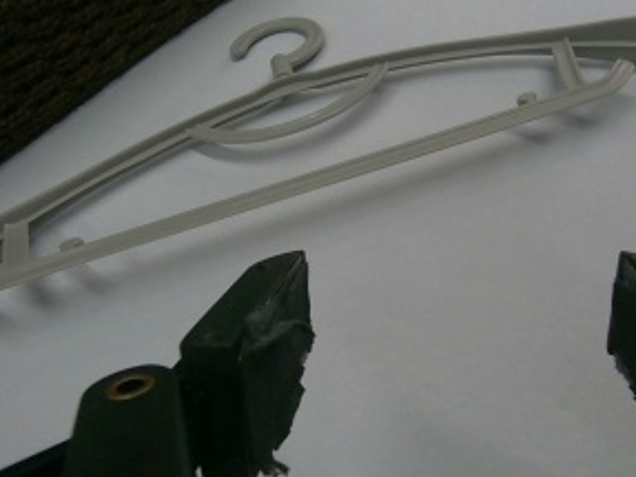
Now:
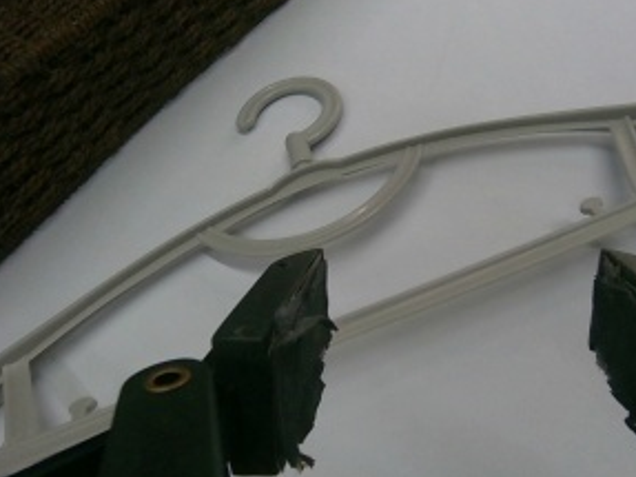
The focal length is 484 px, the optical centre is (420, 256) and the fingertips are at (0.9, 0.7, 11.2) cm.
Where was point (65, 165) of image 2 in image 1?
[74, 75]
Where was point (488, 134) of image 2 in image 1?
[447, 53]
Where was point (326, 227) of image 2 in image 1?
[301, 122]
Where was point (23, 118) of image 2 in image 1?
[41, 24]
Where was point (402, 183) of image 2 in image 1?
[370, 88]
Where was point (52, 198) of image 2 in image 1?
[60, 103]
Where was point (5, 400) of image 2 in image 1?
[4, 255]
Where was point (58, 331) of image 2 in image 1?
[55, 201]
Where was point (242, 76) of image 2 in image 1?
[240, 19]
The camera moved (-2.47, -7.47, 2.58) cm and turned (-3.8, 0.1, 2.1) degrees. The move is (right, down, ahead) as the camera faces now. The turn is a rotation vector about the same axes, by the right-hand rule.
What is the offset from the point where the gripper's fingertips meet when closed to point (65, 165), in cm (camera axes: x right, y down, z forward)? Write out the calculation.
Match in image 1: (74, 75)
Lens distortion: small
Corrected for the turn = (74, 75) rotated by (3.8, -0.1, -2.1) degrees = (56, 51)
Disparity in y = 51 - 165 = -114 px
Pixels from centre = 51 - 256 = -205 px
Depth = (focal length * move down - pixels from centre * move ahead) / disparity = (484 * (-7.47) - (-205) * 2.58) / (-114) = (-3615.48 - (-528.9)) / (-114) = -3086.58 / (-114) = 27.1 cm
Right of the camera: about -20.1 cm
Down from the camera: about -5.2 cm
From the fingertips = (right, down, depth) - fingertips = (-20.1, -5.2, 27.1) - (0.9, 0.7, 11.2) = (-21.0, -5.9, 15.9) cm
Would closing now pinch that exact spot? no
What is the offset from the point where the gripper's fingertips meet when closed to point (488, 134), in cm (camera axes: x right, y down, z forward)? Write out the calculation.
Match in image 1: (447, 53)
Lens distortion: small
Corrected for the turn = (447, 53) rotated by (3.8, -0.1, -2.1) degrees = (439, 13)
Disparity in y = 13 - 134 = -121 px
Pixels from centre = 13 - 256 = -243 px
Depth = (focal length * move down - pixels from centre * move ahead) / disparity = (484 * (-7.47) - (-243) * 2.58) / (-121) = (-3615.48 - (-626.94)) / (-121) = -2988.54 / (-121) = 24.7 cm
Right of the camera = (x - centre x) * depth / focal length = (488 - 420) * 24.7 / 484 = 3.5 cm
Down from the camera = (y - centre y) * depth / focal length = (134 - 256) * 24.7 / 484 = -6.2 cm
From the fingertips = (right, down, depth) - fingertips = (3.5, -6.2, 24.7) - (0.9, 0.7, 11.2) = (2.6, -6.9, 13.5) cm
Would closing now pinch that exact spot? no
